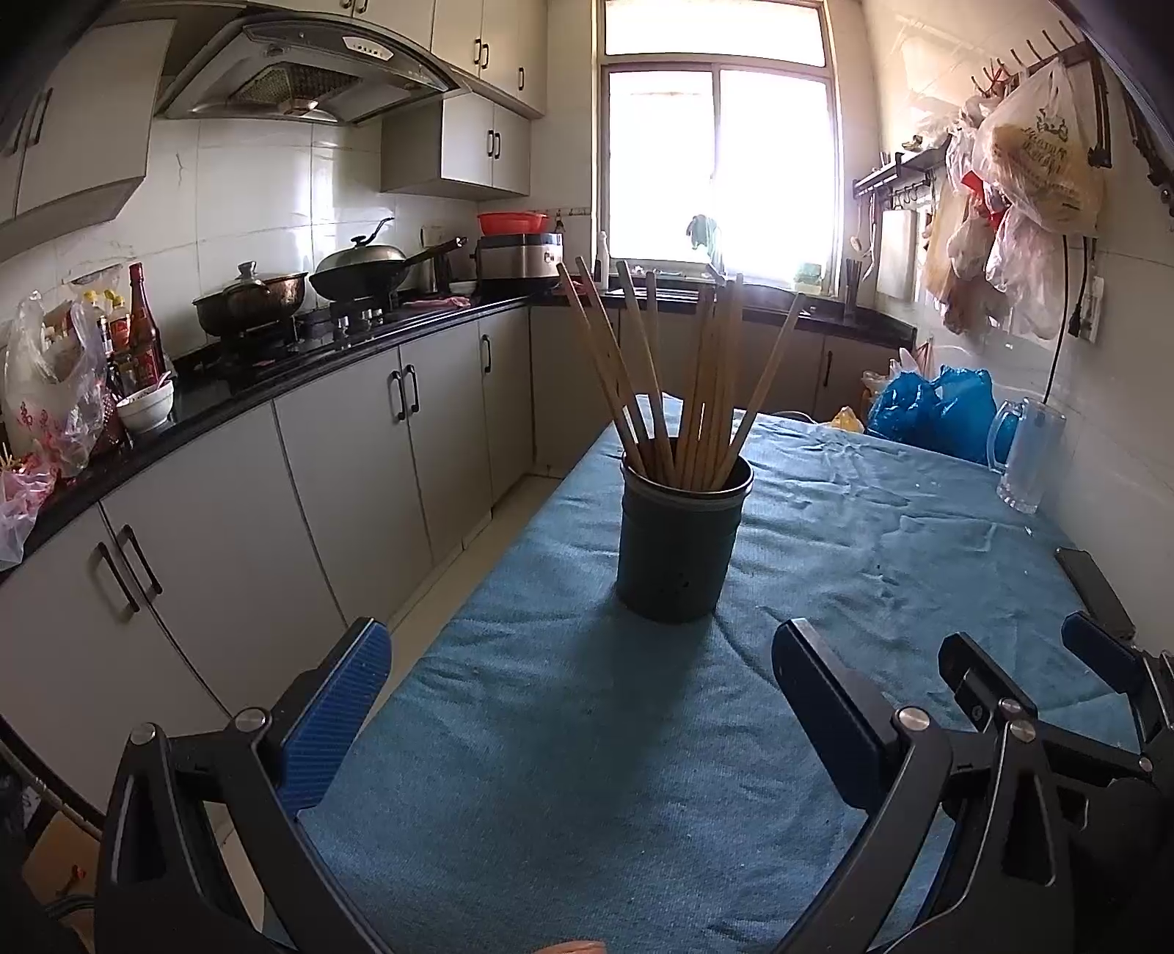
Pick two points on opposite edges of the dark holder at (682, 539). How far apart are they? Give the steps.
Actual span ≈ 7.0 cm
Edge pixels: (620, 536), (734, 541)
Span in the image = √((734 - 620)² + (541 - 536)²) = 114 px
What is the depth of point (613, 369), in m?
0.26
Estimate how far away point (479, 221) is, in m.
1.89
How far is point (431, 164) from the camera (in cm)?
121.7
